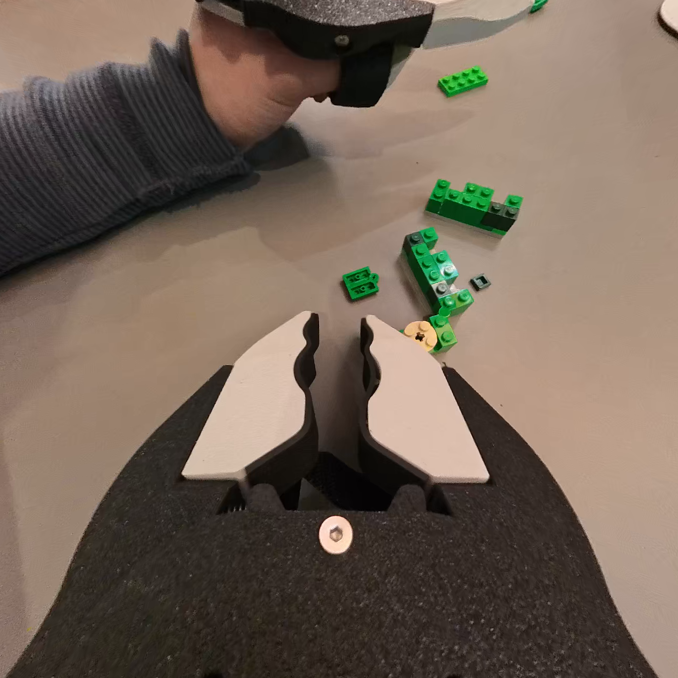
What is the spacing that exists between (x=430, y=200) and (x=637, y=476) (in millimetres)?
168

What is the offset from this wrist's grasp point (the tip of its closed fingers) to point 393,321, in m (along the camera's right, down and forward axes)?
(0.030, 0.000, 0.013)

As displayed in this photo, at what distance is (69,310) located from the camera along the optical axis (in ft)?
0.548

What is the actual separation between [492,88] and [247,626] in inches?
12.04

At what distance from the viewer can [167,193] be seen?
0.170 metres

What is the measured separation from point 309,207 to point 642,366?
201 mm

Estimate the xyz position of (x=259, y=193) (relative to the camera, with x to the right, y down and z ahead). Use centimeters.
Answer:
(-5.2, -9.6, 18.8)

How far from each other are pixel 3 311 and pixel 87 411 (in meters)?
0.089

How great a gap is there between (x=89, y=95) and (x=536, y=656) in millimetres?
241

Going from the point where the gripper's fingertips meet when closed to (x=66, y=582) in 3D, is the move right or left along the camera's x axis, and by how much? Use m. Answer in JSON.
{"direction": "left", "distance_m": 0.045}

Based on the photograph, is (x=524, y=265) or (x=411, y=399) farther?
(x=524, y=265)

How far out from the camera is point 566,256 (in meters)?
0.163

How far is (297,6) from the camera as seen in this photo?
0.332ft

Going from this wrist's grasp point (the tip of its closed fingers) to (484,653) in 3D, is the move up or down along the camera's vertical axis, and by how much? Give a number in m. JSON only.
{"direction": "down", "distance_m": 0.052}

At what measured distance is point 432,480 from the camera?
0.062 m

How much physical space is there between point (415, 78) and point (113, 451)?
12.30 inches

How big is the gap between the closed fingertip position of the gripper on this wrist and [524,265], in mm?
112

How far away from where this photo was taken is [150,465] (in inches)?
2.51

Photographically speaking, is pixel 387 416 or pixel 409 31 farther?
pixel 409 31

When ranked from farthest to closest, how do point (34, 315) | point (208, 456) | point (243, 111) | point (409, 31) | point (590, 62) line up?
point (590, 62) → point (34, 315) → point (243, 111) → point (409, 31) → point (208, 456)

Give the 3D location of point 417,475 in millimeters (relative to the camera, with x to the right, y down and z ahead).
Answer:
(17, 30, 63)

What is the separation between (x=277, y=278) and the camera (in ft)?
0.550

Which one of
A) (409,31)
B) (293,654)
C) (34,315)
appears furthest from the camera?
(34,315)

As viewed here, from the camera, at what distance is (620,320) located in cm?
15.0

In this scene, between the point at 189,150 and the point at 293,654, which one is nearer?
the point at 293,654

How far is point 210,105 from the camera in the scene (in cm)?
14.8

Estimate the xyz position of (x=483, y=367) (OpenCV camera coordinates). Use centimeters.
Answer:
(7.4, 1.5, 14.6)
